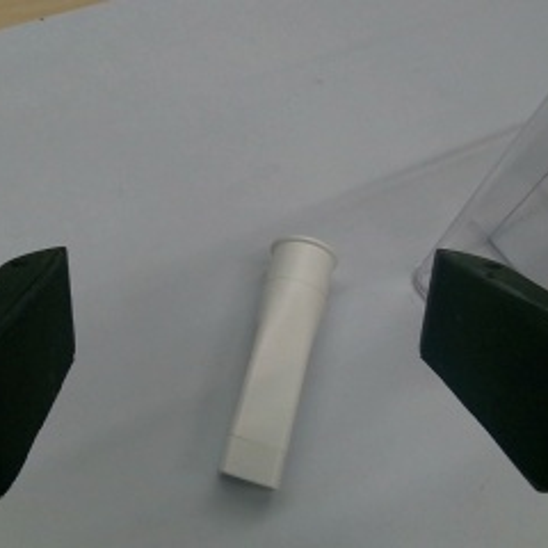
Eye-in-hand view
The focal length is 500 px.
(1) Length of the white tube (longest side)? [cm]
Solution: 8.7
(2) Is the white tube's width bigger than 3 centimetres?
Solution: Nope.
